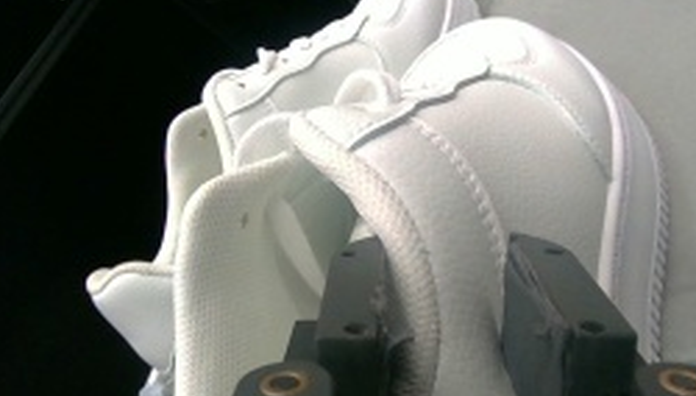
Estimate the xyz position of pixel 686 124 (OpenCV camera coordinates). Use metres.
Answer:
(0.116, -0.025, 0.201)

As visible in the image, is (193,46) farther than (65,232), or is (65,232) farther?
(193,46)

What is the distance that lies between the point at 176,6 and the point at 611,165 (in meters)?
1.512

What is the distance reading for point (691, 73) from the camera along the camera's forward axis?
211 mm

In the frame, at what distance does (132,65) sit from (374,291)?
5.002 feet

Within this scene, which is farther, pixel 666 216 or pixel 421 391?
pixel 666 216

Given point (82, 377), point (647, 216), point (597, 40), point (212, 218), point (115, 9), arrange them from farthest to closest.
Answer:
point (115, 9)
point (82, 377)
point (597, 40)
point (647, 216)
point (212, 218)

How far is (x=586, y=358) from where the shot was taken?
73mm

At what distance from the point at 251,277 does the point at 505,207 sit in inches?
2.44

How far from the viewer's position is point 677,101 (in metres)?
0.210

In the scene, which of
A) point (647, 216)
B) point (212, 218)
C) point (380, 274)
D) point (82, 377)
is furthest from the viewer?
point (82, 377)

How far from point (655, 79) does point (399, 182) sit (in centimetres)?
15.5

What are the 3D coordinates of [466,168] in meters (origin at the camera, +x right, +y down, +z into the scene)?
(0.026, -0.006, 0.129)

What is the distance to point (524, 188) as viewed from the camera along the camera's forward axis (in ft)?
0.486

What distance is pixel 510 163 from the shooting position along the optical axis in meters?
0.151

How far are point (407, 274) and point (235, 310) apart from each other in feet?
0.157

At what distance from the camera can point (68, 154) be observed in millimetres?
1352

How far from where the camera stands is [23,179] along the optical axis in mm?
1282

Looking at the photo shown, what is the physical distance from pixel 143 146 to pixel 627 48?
136.1 cm

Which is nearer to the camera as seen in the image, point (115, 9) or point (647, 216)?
point (647, 216)

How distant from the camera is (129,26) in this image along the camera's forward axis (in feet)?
4.937

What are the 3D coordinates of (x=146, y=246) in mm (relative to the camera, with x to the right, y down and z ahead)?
(-459, 114, 1420)

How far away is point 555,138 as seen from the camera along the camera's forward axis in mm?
165
